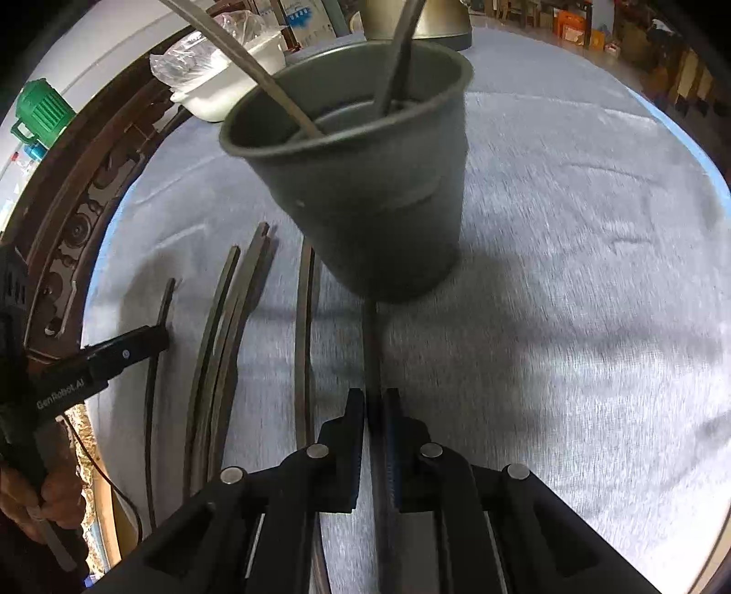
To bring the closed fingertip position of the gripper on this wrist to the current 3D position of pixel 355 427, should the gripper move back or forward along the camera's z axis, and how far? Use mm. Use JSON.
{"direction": "back", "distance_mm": 40}

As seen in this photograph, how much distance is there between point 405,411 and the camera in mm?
124

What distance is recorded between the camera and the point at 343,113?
0.322 feet

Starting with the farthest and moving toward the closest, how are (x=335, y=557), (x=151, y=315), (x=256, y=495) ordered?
(x=151, y=315), (x=335, y=557), (x=256, y=495)

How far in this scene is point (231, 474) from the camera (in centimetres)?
6.3

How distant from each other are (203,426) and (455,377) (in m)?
0.143

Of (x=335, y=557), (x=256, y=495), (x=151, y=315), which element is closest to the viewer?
(x=256, y=495)

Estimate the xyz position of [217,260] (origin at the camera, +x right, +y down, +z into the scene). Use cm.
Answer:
(-10.4, -4.2, 17.1)

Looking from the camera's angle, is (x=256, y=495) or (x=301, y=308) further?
(x=301, y=308)

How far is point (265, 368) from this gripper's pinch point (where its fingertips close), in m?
0.058

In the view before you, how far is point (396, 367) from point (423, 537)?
3.38 inches

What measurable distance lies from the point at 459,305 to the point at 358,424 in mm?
76

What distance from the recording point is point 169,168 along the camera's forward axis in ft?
0.873

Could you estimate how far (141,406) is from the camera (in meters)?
0.160

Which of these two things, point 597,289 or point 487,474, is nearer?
point 487,474

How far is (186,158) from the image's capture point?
0.256 metres

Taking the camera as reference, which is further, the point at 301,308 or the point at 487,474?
the point at 301,308

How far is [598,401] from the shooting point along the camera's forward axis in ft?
0.324

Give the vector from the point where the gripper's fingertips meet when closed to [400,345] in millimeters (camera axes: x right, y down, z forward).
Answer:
(14, -25, 4)

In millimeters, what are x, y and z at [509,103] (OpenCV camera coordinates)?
(125, -193, 169)

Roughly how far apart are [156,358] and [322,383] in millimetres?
136

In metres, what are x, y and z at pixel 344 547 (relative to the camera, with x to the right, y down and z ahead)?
(-0.011, 0.110, 0.103)

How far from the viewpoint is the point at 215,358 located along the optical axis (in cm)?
14.5

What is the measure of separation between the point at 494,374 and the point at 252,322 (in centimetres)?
13.0

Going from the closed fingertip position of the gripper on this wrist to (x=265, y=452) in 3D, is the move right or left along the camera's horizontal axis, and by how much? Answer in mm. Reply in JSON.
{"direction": "left", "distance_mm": 54}

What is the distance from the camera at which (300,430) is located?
0.126 metres

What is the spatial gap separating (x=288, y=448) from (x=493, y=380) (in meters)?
0.103
